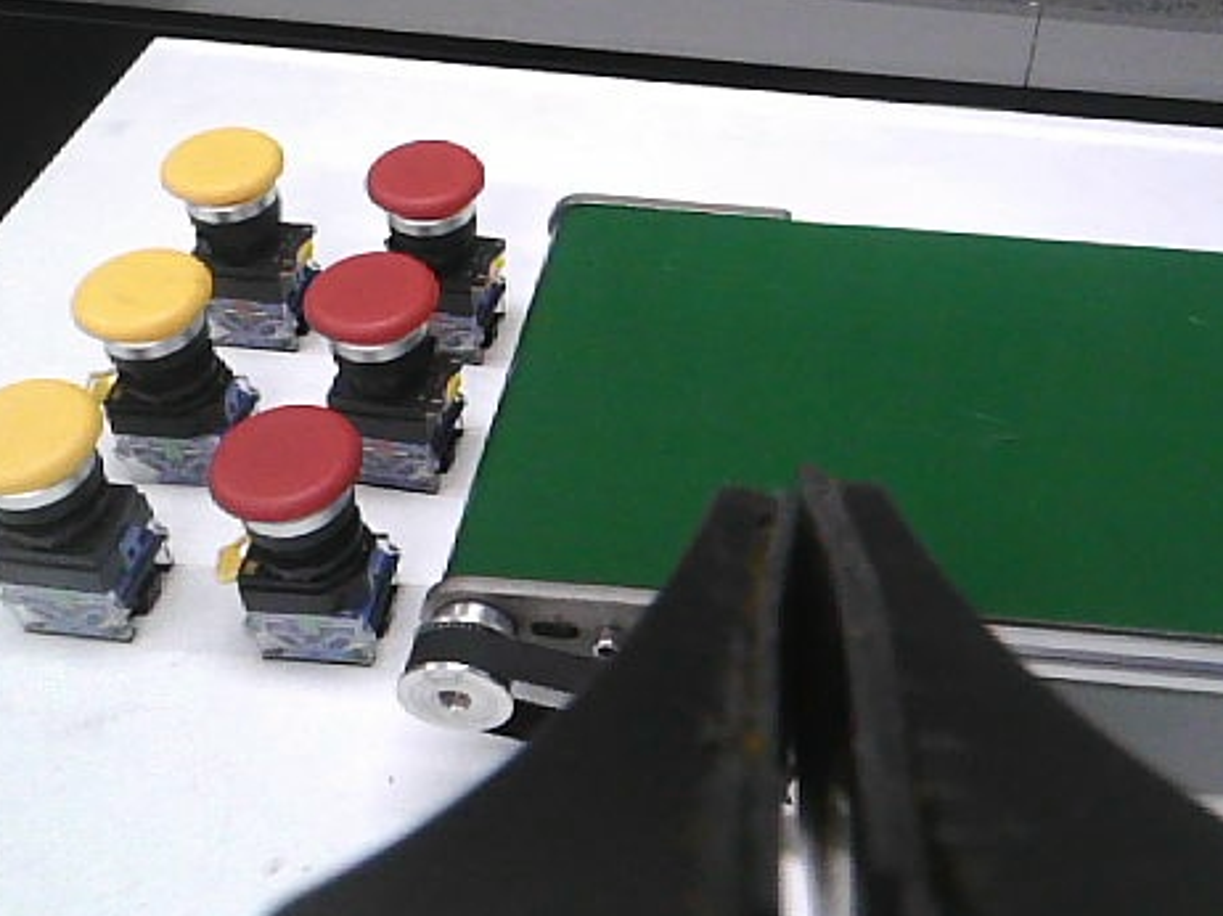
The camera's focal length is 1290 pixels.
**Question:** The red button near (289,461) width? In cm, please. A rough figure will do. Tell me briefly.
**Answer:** 4 cm, roughly.

